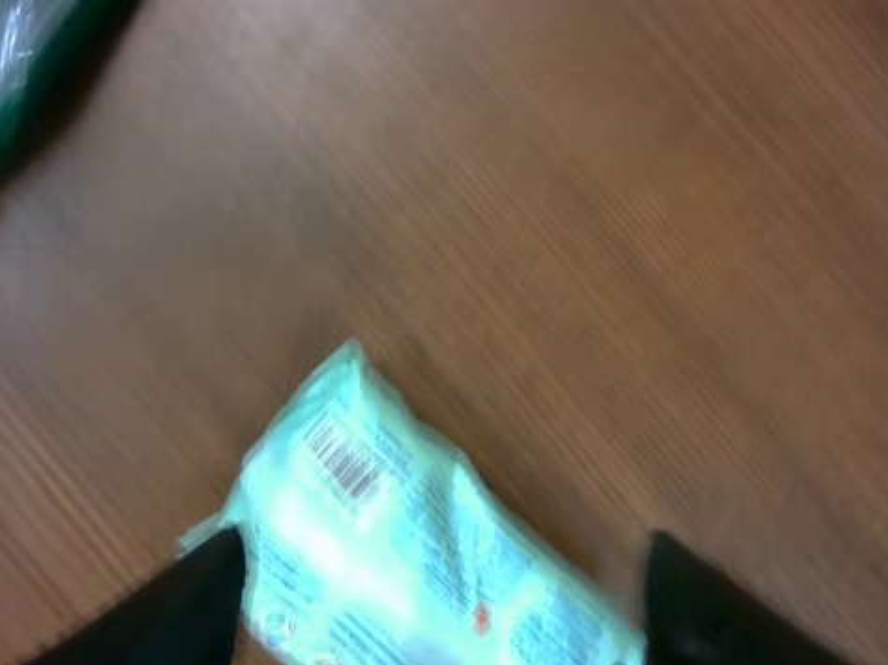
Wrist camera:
The package @ column 405, row 581 relative to the end effector axis, up/down, as seen from the wrist camera, in m? Roughly is fine. Return JSON. Count up as positive. Answer: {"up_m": -0.06}
remaining fingertip advance to the package @ column 405, row 581, in m? Roughly is fine. Return JSON. Answer: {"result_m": 0.05}
Is the package @ column 405, row 581 sitting left or right of the fingertips? Return JSON. Answer: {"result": "left"}
